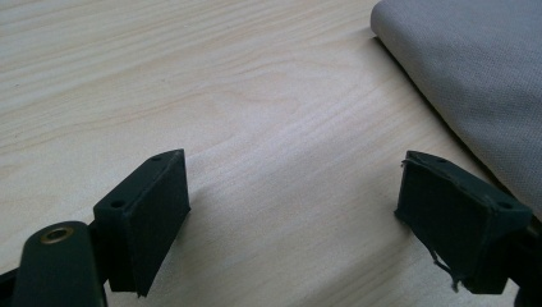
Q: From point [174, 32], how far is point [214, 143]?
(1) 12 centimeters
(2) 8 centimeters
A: 2
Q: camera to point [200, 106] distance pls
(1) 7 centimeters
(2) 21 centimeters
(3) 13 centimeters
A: 3
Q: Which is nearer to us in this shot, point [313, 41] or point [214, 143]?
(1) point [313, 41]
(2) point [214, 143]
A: 2
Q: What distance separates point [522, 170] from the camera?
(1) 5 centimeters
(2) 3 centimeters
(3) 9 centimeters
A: 3
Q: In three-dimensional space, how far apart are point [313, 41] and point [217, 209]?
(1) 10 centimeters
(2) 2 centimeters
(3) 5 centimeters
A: 1
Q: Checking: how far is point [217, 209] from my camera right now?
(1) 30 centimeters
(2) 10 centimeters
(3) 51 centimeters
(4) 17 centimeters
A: 2
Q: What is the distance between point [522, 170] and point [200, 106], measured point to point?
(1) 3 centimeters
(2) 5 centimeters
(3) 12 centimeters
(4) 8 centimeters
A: 3
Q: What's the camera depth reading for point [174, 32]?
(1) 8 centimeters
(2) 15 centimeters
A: 2
